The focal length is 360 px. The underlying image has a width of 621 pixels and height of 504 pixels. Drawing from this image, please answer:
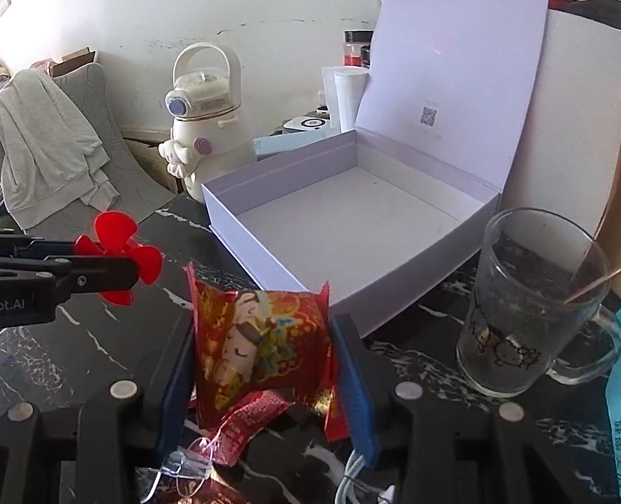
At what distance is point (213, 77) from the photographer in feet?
1.215

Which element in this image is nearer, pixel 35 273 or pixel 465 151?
pixel 35 273

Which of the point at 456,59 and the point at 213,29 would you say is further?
the point at 213,29

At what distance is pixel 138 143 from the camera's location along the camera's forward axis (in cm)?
104.6

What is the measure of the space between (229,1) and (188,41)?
6.88 inches

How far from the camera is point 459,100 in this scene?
1.096ft

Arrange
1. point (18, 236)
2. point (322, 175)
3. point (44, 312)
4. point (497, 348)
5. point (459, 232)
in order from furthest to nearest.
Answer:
1. point (322, 175)
2. point (459, 232)
3. point (497, 348)
4. point (18, 236)
5. point (44, 312)

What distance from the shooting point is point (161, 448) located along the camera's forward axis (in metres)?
0.061

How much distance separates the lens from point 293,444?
212 millimetres

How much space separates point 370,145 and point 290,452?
0.368 metres

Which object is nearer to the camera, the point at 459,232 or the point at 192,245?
the point at 459,232

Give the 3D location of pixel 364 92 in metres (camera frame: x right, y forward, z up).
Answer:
(0.076, 0.439, 0.209)

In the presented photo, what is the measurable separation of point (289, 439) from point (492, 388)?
0.143 metres

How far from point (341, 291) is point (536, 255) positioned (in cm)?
16.7

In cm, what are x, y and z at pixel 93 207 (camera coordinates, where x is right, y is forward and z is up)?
(-59.9, 86.1, 11.9)

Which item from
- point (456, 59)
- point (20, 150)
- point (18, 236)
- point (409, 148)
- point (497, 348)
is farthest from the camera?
point (20, 150)

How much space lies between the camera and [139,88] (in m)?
0.929

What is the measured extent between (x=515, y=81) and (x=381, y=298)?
0.248 meters

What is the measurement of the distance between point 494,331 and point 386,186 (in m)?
0.286

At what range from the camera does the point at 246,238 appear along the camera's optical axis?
0.305 metres

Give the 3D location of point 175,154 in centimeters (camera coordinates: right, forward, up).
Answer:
(-15.2, 37.4, 11.0)

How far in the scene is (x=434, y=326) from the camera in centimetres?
28.0

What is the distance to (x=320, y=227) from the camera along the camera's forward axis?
0.386 metres
